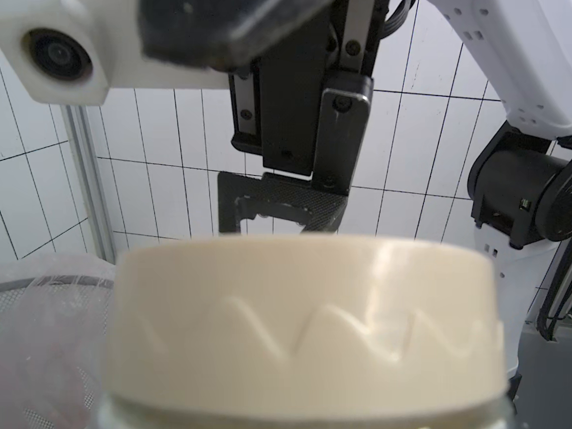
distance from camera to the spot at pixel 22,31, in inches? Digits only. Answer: 5.3
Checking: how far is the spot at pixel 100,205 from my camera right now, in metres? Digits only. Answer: 0.764
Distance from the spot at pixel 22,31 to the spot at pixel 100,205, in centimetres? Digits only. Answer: 70.6
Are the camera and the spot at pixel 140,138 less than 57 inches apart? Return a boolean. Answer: True
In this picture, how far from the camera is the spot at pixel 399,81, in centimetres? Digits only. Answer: 57.8
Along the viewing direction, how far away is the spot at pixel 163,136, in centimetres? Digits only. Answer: 68.8
